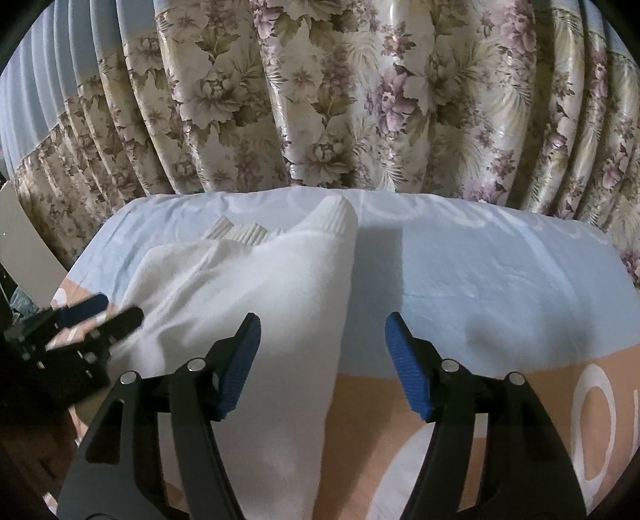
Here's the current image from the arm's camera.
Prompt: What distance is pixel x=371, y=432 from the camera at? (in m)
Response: Somewhere near 0.138 metres.

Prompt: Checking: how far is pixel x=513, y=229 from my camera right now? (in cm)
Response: Somewhere near 25.0 centimetres.

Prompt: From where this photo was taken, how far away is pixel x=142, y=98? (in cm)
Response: 40.0 centimetres.

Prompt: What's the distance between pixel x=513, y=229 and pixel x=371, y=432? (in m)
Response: It's about 0.291 metres.

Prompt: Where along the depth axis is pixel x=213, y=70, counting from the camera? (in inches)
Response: Depth: 14.9 inches.

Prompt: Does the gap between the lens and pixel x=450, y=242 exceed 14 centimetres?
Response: yes

